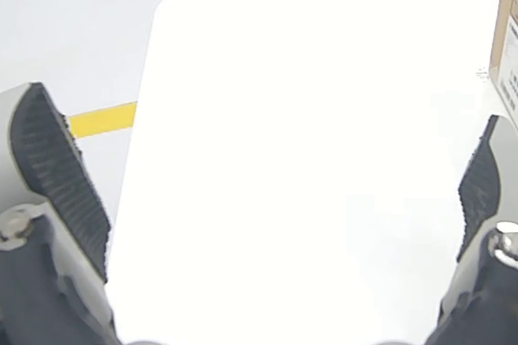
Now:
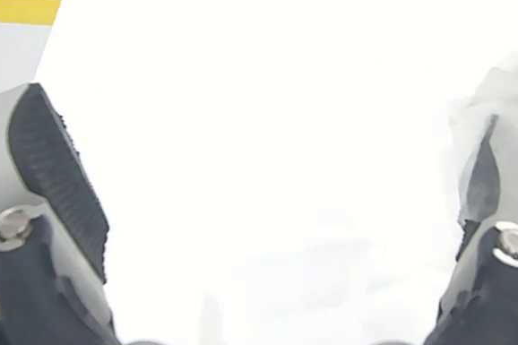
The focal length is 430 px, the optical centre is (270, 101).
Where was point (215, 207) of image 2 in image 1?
[253, 203]
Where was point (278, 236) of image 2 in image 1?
[301, 213]
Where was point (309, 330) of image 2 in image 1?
[332, 277]
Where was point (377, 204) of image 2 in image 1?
[378, 174]
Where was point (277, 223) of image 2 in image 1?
[300, 205]
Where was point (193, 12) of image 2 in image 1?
[223, 71]
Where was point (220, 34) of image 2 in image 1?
[244, 80]
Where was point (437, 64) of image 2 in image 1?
[421, 52]
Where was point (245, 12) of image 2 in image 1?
[260, 60]
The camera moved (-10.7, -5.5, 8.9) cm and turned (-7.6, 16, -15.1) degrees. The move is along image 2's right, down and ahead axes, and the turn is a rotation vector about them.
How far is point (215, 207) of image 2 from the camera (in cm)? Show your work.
In image 1: (253, 203)
Lens distortion: small
Corrected for the turn = (253, 203) rotated by (7.6, -16, 15.1) degrees = (111, 124)
Disparity in x = 111 - 215 = -104 px
Pixels from centre = 111 - 270 = -159 px
Depth = (focal length * move right - pixels from centre * move ahead) / disparity = (430 * (-10.7) - (-159) * 8.9) / (-104) = (-4601 - (-1415.1)) / (-104) = -3185.9 / (-104) = 30.6 cm
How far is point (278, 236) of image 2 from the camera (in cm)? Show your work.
In image 1: (301, 213)
Lens distortion: small
Corrected for the turn = (301, 213) rotated by (7.6, -16, 15.1) degrees = (158, 145)
Disparity in x = 158 - 278 = -120 px
Pixels from centre = 158 - 270 = -112 px
Depth = (focal length * move right - pixels from centre * move ahead) / disparity = (430 * (-10.7) - (-112) * 8.9) / (-120) = (-4601 - (-996.8)) / (-120) = -3604.2 / (-120) = 30.0 cm
